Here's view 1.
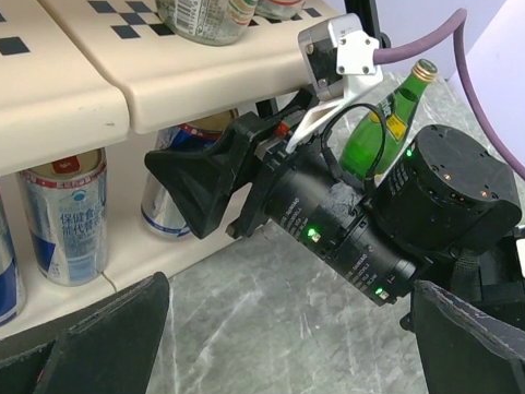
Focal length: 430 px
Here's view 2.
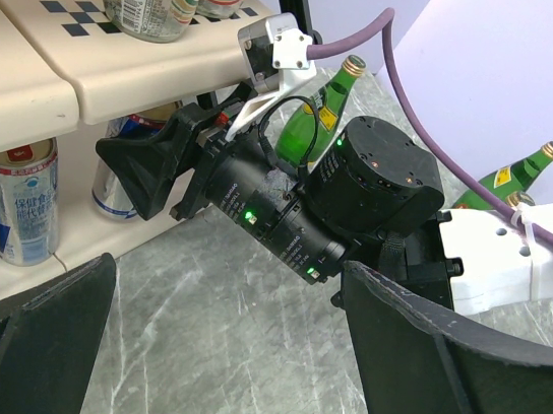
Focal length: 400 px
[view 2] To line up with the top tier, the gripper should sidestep left.
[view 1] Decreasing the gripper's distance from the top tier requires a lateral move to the left.
